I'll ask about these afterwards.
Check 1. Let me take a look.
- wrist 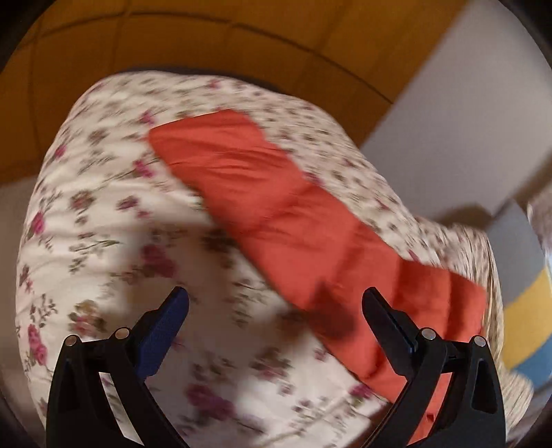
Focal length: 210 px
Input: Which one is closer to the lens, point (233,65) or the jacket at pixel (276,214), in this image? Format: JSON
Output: {"result": "jacket at pixel (276,214)"}
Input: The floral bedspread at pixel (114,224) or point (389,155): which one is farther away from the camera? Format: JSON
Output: {"result": "point (389,155)"}
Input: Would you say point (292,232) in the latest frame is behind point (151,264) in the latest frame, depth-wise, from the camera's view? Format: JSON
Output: {"result": true}
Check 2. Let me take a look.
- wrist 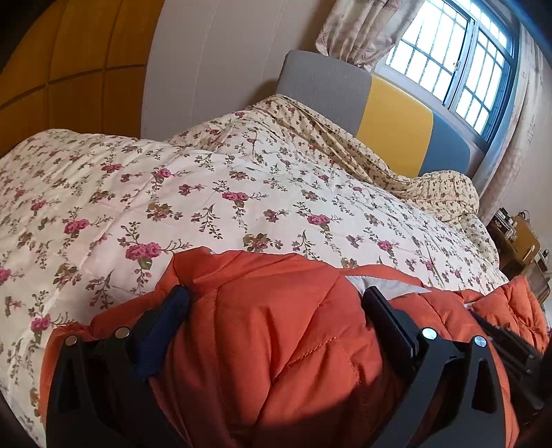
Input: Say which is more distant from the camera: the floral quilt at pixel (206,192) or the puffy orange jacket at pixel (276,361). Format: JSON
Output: {"result": "floral quilt"}
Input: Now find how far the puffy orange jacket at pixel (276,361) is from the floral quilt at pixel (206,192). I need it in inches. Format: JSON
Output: {"result_in": 8.1}
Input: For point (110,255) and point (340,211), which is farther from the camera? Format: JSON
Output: {"result": "point (340,211)"}
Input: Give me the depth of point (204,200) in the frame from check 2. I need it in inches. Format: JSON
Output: {"result_in": 8.9}
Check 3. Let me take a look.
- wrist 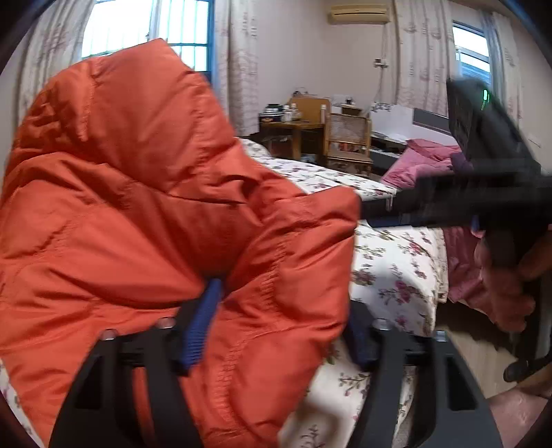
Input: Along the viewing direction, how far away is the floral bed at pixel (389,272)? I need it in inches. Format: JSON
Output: {"result_in": 9.0}
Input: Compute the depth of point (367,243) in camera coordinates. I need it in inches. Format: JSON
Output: {"result_in": 11.0}
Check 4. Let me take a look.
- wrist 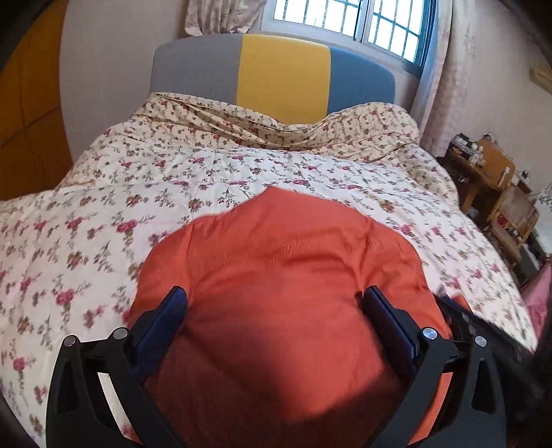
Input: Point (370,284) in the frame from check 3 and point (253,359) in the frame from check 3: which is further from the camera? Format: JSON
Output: {"result": "point (370,284) in the frame from check 3"}
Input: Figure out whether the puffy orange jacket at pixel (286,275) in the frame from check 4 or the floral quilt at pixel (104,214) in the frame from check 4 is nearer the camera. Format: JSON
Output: {"result": "puffy orange jacket"}
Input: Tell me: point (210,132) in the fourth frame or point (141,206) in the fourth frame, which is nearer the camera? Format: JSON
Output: {"result": "point (141,206) in the fourth frame"}
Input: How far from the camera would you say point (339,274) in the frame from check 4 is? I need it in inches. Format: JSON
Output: {"result_in": 4.5}
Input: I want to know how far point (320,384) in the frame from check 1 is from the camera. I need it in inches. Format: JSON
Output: {"result_in": 5.2}
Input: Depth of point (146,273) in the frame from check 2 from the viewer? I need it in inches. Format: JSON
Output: {"result_in": 5.4}
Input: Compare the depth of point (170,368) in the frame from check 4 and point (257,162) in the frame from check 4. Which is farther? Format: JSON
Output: {"result": "point (257,162) in the frame from check 4"}
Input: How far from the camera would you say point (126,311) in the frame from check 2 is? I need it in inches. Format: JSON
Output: {"result_in": 3.8}
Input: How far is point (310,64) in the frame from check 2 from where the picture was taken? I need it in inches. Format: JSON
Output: {"result_in": 27.8}
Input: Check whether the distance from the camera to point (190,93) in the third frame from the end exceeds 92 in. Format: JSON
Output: {"result": false}
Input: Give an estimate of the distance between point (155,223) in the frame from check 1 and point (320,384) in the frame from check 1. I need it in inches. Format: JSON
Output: {"result_in": 7.3}
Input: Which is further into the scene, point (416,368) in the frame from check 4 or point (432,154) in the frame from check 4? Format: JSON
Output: {"result": "point (432,154) in the frame from check 4"}
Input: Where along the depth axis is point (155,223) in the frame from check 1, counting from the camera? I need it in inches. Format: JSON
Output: {"result_in": 6.1}
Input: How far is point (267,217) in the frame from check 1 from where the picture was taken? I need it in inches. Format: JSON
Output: {"result_in": 7.0}
